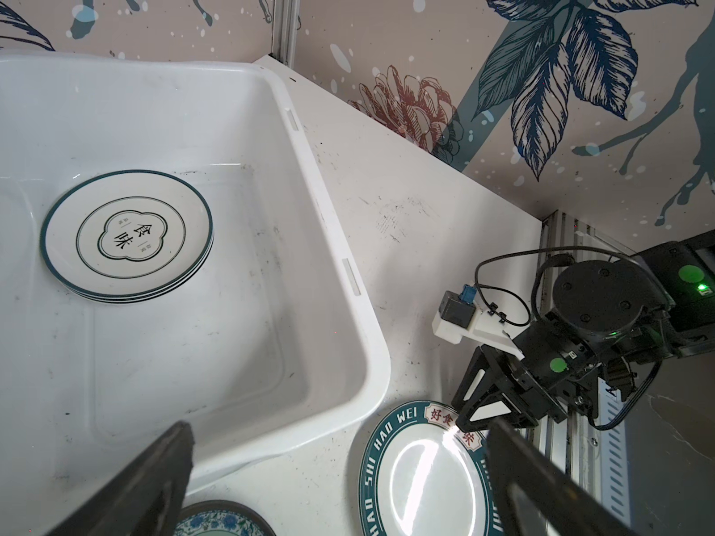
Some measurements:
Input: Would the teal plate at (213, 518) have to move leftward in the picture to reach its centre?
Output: No.
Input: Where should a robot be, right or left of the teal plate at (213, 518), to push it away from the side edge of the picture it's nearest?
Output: Left.
